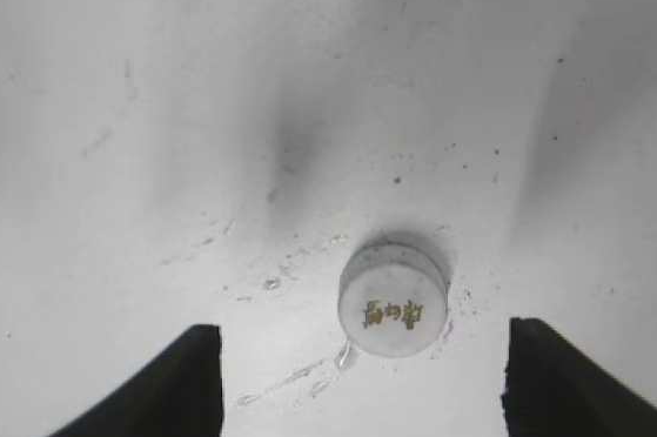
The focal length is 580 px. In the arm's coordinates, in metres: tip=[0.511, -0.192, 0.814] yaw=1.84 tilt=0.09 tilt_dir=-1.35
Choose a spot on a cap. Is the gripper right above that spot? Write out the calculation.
Cap: pixel (393, 298)
Going straight down, the gripper lands at: (374, 299)
Offset right in the picture ≈ 0.004 m
Offset up in the picture ≈ 0.000 m
Picture right, in the arm's axes = (cos(yaw), sin(yaw)) = (cos(1.84), sin(1.84)) = (-0.266, 0.964)
Picture up, in the arm's axes = (-sin(yaw), cos(yaw)) = (-0.964, -0.266)
Move = offset right × picture right + offset up × picture up = 0.004 × (-0.266, 0.964) + 0.000 × (-0.964, -0.266) = (-0.001, 0.004) m
New position = tip + move = (0.511, -0.192) + (-0.001, 0.004) = (0.510, -0.188) m
Length of the move = √((-0.001)² + 0.004²) = 0.004 m
Lined up (within 0.02 m)? 0.004 < 0.02, so yes
